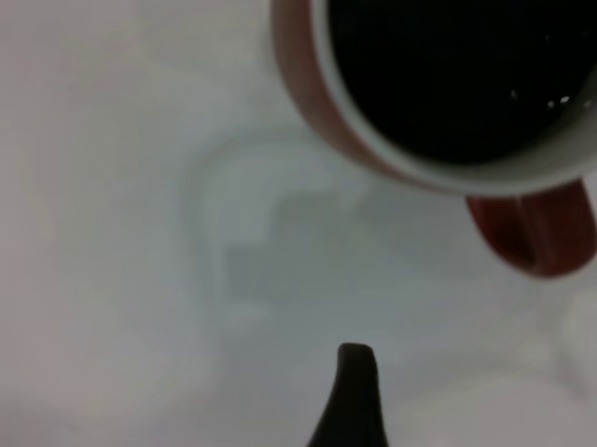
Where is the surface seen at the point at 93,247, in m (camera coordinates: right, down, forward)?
(-0.082, 0.008, 0.235)

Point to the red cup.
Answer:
[373,158]

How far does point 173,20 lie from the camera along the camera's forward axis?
21.4cm

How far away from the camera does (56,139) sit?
0.731 feet

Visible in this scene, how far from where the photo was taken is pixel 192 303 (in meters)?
0.244

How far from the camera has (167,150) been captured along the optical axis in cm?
22.6

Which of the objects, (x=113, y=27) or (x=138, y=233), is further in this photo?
(x=138, y=233)

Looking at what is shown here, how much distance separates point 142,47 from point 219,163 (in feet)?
0.170

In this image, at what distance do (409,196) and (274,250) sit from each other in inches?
2.40

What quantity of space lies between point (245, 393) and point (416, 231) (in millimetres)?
105

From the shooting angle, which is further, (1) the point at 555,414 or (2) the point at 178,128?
(1) the point at 555,414

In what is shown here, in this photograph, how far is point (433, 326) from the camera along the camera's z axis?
253 mm

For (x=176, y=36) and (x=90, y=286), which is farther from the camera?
(x=90, y=286)

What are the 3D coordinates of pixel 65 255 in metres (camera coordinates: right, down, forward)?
(-0.094, 0.011, 0.235)

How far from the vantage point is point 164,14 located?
213 millimetres

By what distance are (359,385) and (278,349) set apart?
15.2cm

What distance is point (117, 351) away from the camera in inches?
9.76

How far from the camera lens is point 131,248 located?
0.774 ft
